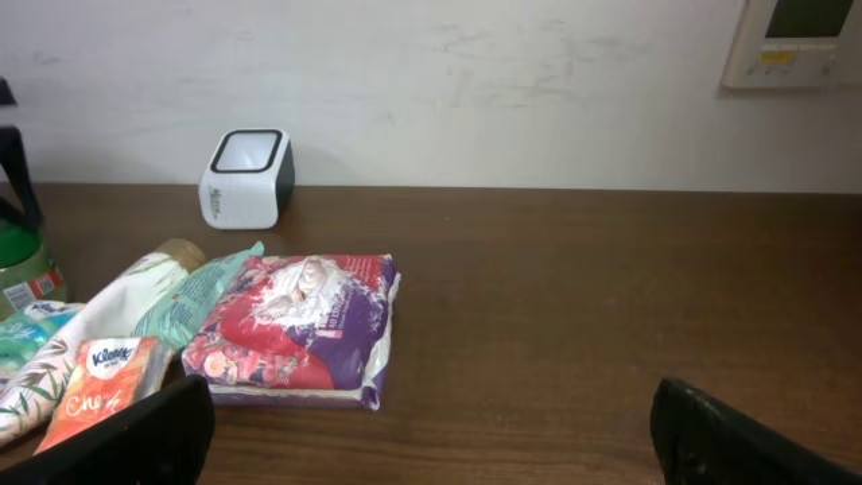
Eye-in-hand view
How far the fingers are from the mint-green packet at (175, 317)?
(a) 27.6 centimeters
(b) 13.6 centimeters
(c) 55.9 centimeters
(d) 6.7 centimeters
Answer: a
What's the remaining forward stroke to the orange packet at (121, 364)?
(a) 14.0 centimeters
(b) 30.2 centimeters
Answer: a
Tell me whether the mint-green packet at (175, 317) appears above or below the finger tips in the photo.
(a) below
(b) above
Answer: b
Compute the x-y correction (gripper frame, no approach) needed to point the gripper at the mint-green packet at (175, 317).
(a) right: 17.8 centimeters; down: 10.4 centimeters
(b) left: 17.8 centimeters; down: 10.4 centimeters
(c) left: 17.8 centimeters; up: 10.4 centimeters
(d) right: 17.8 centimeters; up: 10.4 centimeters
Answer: b
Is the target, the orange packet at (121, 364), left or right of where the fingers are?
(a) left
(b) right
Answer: a
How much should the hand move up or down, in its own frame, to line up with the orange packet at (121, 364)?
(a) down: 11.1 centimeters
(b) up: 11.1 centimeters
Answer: a
